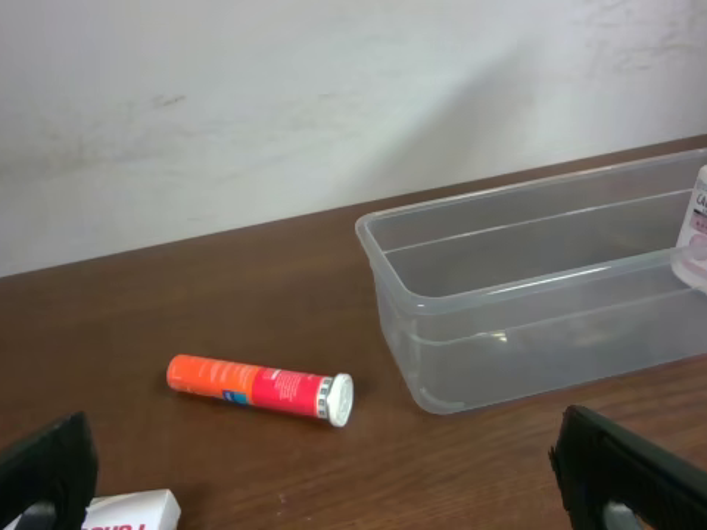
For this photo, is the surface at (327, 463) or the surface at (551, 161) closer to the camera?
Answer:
The surface at (327, 463).
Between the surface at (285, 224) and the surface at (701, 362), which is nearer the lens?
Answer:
The surface at (701, 362).
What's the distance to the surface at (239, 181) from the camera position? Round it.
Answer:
Around 0.61 meters.
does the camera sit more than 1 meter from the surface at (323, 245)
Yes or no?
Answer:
No.
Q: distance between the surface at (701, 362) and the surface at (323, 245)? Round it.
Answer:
Around 0.37 meters.
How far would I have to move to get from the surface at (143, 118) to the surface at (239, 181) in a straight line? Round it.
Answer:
Around 0.13 meters.
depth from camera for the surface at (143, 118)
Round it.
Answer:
Around 0.55 meters.
